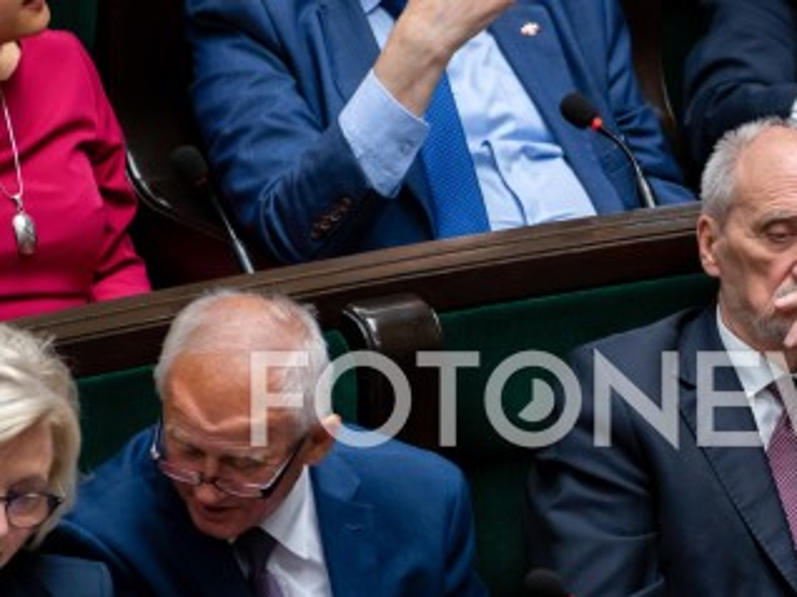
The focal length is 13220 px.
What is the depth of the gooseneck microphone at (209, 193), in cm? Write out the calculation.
Edge pixels: (178, 146), (257, 269)
Physical size across the view ≈ 14.5 cm
Size in pixels = √((257 - 178)² + (269 - 146)²) = 146 px
Depth = focal length × physical size / size in pixels = 13220 × 14.5 / 146 = 1312.9 cm
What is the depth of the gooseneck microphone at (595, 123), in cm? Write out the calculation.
Edge pixels: (563, 97), (657, 203)
Physical size across the view ≈ 14.3 cm
Size in pixels = √((657 - 563)² + (203 - 97)²) = 142 px
Depth = focal length × physical size / size in pixels = 13220 × 14.3 / 142 = 1331.3 cm
